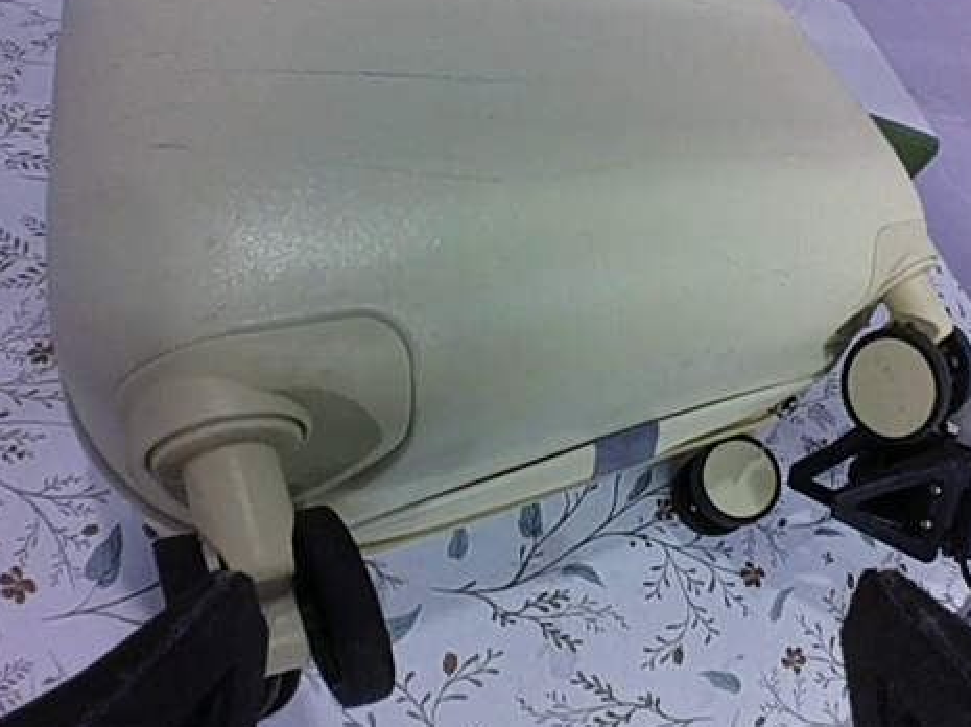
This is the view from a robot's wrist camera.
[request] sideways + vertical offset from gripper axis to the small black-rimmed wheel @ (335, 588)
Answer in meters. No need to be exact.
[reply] It's 0.05m left and 0.04m down in the gripper's frame.
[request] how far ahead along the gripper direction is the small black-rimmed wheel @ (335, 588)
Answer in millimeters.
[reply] That'd be 37mm.
